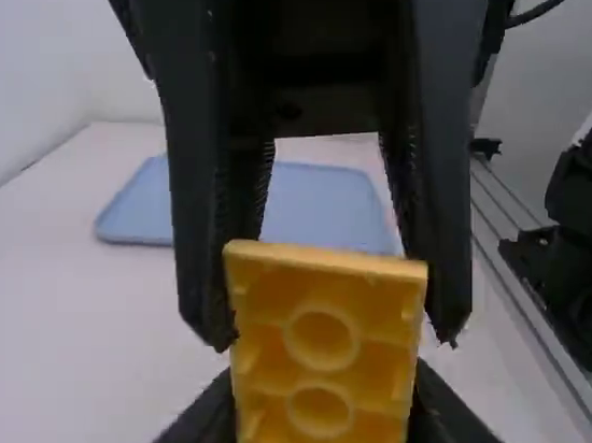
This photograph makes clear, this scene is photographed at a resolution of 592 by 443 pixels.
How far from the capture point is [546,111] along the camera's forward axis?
97.8 cm

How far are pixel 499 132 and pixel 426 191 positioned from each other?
1.087 meters

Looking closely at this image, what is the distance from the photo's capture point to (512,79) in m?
0.945

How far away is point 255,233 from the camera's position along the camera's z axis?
0.102 m

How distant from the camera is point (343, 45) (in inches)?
4.21

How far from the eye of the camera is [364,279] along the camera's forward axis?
6.5 centimetres

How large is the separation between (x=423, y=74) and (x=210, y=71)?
3.4cm

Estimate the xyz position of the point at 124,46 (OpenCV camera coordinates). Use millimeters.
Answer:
(-323, -329, 816)

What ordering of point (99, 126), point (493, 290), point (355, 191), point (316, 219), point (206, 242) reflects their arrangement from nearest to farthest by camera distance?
point (206, 242) < point (493, 290) < point (316, 219) < point (355, 191) < point (99, 126)

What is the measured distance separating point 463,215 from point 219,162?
0.038 m

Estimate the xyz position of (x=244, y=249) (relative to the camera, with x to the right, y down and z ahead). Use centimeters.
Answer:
(-0.8, 0.5, 6.8)

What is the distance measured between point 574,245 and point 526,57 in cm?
71.5

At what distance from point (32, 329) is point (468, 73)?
44.4cm

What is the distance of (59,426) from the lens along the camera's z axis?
31.7 centimetres

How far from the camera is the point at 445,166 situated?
0.203 ft

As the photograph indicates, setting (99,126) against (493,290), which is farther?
(99,126)

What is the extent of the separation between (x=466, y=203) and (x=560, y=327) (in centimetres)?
41.8

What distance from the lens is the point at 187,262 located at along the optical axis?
63mm

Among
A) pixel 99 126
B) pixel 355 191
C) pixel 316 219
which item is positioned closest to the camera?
pixel 316 219

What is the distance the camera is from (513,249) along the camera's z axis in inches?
19.82

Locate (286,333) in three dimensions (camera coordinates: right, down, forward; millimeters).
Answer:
(-2, 19, 71)

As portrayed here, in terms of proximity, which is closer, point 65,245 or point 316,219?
point 65,245

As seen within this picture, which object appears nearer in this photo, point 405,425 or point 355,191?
point 405,425
